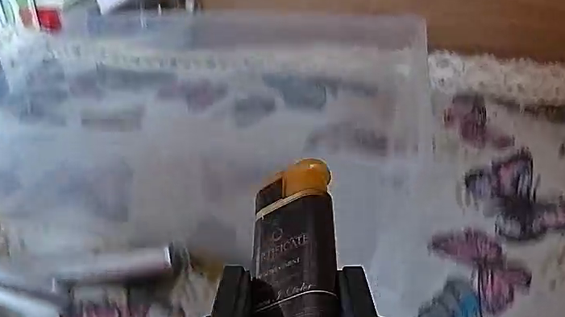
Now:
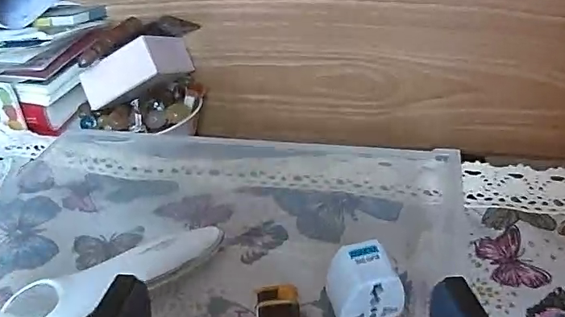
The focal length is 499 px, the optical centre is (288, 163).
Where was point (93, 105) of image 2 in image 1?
[103, 10]
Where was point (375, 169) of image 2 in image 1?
[354, 58]
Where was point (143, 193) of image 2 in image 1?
[144, 81]
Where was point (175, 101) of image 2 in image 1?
[176, 6]
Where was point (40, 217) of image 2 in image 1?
[49, 103]
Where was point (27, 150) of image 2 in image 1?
[38, 51]
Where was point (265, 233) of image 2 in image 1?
[256, 105]
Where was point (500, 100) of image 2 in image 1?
[469, 9]
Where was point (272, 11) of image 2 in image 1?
out of view
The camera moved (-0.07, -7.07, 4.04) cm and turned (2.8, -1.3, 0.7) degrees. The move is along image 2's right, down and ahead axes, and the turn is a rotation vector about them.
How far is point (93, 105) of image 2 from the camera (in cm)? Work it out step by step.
Same point in image 1: (103, 10)
Lens distortion: too large to triangulate
Depth by eye ≈ 38.6 cm
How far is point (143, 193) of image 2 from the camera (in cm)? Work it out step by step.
Same point in image 1: (144, 81)
Lens distortion: too large to triangulate
Depth by eye ≈ 37.1 cm
